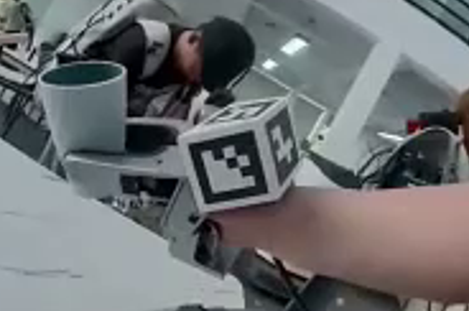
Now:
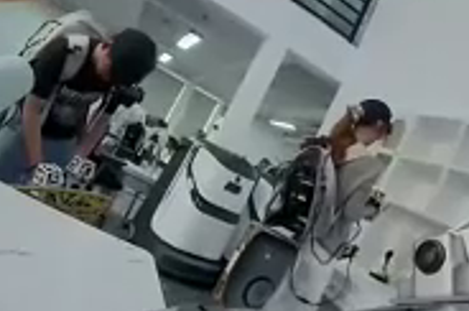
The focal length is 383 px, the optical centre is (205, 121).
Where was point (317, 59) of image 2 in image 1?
[433, 65]
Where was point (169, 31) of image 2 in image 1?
[273, 35]
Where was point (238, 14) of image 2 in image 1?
[347, 16]
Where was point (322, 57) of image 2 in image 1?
[438, 62]
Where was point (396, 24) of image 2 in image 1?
out of view
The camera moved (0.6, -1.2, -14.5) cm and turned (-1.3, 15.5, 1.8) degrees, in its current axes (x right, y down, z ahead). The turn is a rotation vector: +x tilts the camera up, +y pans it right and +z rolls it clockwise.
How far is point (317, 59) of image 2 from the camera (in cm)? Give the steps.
Match in image 1: (433, 65)
Lens distortion: too large to triangulate
Estimated depth ≈ 401.6 cm
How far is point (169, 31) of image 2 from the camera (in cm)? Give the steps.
Match in image 1: (273, 35)
Lens distortion: small
With the camera's turn undone = (273, 35) rotated by (1.3, -15.5, -1.8) degrees = (166, 26)
Disparity in y = 26 − 31 = -5 px, too small to triangulate
Estimated depth ≈ 478.8 cm
